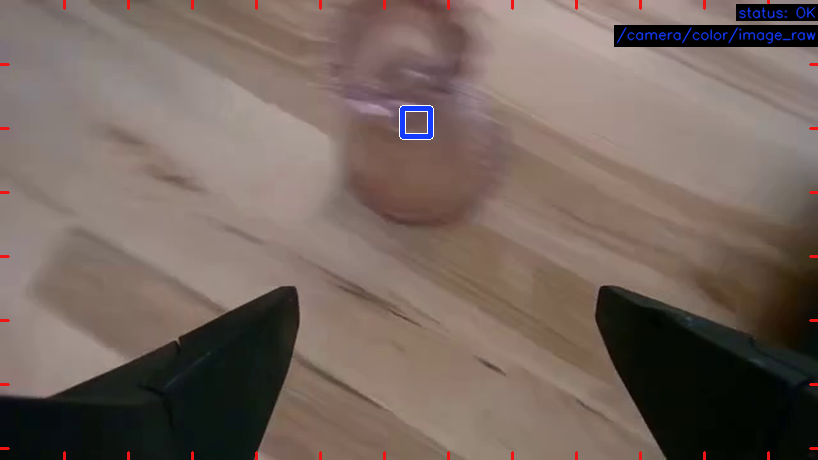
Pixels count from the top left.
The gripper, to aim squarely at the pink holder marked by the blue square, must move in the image up.
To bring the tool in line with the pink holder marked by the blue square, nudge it left.
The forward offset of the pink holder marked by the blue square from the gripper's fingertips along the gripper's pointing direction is 9.5 centimeters.
